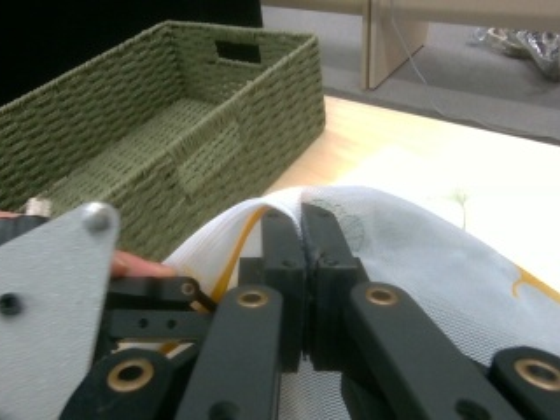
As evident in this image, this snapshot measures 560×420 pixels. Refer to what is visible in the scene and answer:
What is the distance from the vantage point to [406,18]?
157.1 centimetres

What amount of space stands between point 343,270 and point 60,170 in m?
0.497

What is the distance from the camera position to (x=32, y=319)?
0.252ft

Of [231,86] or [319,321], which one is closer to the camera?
[319,321]

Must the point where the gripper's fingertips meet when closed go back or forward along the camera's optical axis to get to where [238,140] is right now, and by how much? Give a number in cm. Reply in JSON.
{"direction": "forward", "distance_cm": 25.0}

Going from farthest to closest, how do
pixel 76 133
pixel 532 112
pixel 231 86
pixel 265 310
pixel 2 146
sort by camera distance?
pixel 532 112 > pixel 231 86 > pixel 76 133 > pixel 2 146 > pixel 265 310

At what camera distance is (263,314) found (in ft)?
0.216

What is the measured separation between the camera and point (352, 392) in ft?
0.232

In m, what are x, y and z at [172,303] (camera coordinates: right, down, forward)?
(-0.041, 0.036, 0.144)

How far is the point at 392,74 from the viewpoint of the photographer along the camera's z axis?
6.350 feet

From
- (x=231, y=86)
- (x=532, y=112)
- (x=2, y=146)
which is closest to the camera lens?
(x=2, y=146)

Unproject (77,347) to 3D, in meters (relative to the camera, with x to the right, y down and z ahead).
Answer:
(-0.044, 0.030, 0.079)

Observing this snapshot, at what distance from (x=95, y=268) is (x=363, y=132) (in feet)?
1.433

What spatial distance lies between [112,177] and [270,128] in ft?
0.729

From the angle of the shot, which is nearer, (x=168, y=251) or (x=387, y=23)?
(x=168, y=251)

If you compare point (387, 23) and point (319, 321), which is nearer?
point (319, 321)

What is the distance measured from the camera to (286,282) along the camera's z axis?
0.079 metres

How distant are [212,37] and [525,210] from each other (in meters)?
0.422

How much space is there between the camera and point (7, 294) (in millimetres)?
75

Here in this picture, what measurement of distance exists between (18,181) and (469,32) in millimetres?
2450

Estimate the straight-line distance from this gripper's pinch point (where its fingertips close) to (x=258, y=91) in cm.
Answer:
28.1

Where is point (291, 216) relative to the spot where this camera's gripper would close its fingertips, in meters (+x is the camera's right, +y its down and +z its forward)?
(0.000, -0.005, 0.002)

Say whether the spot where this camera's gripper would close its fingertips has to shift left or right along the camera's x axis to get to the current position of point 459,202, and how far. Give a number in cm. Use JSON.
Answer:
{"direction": "right", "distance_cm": 17.2}

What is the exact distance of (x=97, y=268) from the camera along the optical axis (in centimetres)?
8.5

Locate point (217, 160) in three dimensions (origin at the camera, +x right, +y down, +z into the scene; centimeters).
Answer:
(-5.7, -4.6, 34.6)

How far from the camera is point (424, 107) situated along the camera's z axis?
1.735 meters
